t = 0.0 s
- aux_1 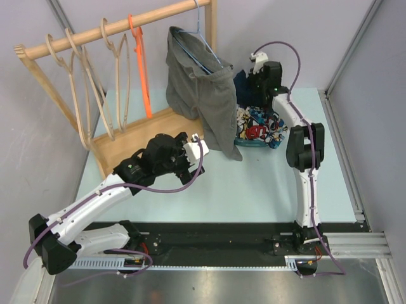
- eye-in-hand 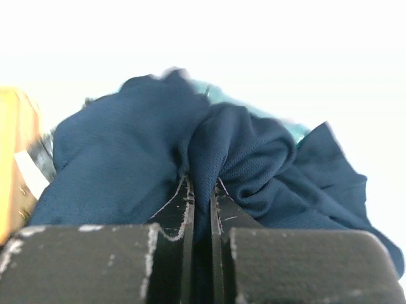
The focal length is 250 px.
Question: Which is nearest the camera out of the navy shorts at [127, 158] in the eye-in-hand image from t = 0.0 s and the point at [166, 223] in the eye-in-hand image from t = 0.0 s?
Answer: The point at [166, 223] in the eye-in-hand image from t = 0.0 s

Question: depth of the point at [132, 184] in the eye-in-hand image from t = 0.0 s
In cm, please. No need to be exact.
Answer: Approx. 12 centimetres

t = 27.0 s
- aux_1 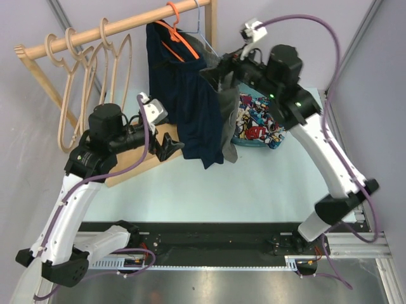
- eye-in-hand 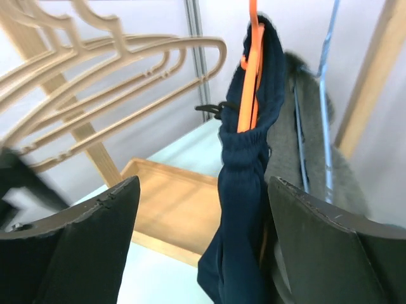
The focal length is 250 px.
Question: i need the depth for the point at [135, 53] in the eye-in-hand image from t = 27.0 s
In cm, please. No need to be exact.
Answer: Approx. 37 centimetres

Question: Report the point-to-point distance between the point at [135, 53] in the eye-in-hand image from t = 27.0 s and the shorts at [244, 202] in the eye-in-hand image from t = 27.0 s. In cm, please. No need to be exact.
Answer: Approx. 28 centimetres

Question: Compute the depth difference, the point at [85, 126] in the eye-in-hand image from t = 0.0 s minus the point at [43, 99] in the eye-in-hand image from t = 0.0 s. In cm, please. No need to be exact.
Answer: Approx. -16 centimetres

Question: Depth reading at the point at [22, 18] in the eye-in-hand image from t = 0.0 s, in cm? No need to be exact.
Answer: Approx. 30 centimetres

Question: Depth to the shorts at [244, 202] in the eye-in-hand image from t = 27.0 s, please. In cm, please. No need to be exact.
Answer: Approx. 22 centimetres

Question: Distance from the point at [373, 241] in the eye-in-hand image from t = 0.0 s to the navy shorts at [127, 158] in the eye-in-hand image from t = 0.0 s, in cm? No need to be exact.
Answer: Approx. 11 centimetres

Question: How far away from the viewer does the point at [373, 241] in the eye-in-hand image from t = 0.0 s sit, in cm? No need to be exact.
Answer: Approx. 4 centimetres

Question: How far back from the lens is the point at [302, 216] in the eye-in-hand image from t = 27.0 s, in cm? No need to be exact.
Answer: Approx. 10 centimetres

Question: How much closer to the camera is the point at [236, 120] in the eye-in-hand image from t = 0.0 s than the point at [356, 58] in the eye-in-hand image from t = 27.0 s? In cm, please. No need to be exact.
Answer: 31 centimetres

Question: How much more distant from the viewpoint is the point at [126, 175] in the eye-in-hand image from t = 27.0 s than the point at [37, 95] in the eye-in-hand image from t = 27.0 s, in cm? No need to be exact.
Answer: Approx. 18 centimetres

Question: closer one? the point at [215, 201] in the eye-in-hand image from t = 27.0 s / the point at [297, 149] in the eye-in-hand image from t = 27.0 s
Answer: The point at [297, 149] in the eye-in-hand image from t = 27.0 s

